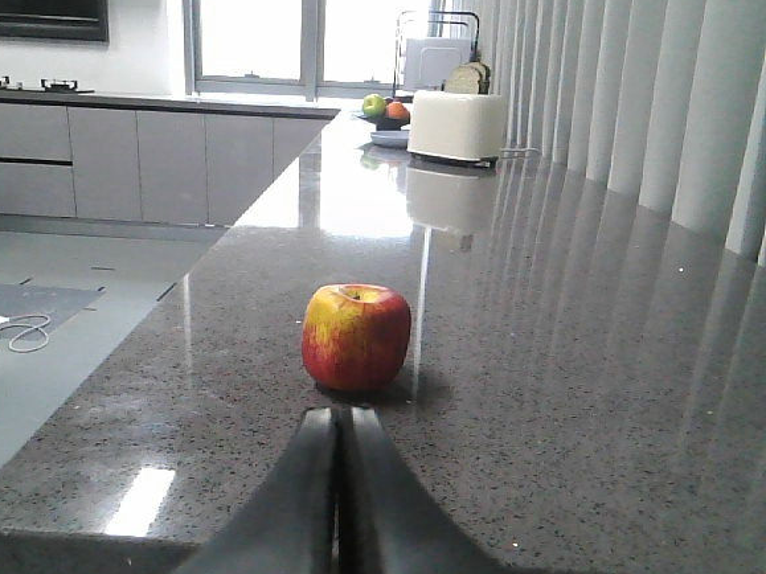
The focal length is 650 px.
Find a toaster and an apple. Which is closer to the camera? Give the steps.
Toaster: pixel (454, 124), depth ≈ 162.5 cm
Apple: pixel (356, 337), depth ≈ 41.1 cm
Comparison: 41.1 < 162.5
Answer: apple
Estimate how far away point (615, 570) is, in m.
0.29
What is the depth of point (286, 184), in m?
1.28
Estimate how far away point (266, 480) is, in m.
0.09
